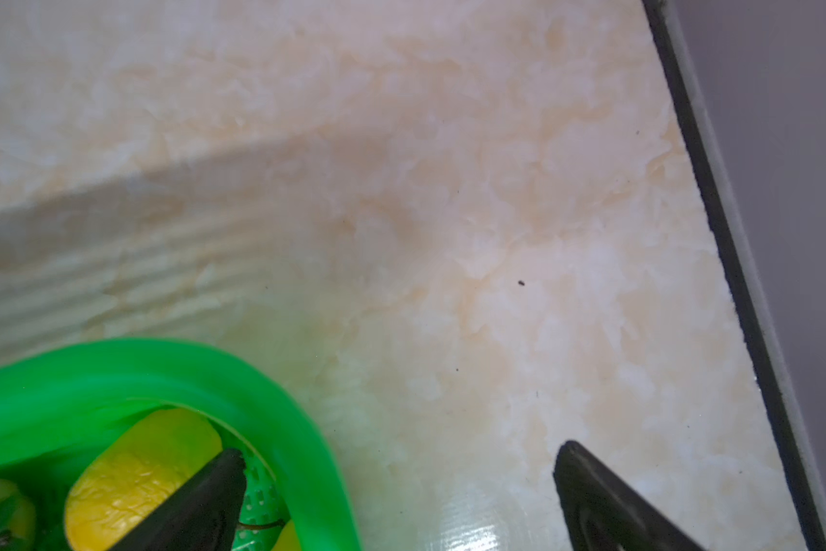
### How much left-right adjustment before the fingers are lined up with the green basket @ (43, 412)? No need to be exact. Don't use digits.
Left ten centimetres

### For this image, determine the depth of the green basket @ (43, 412). No need to be exact. Don't use digits.
Nine centimetres

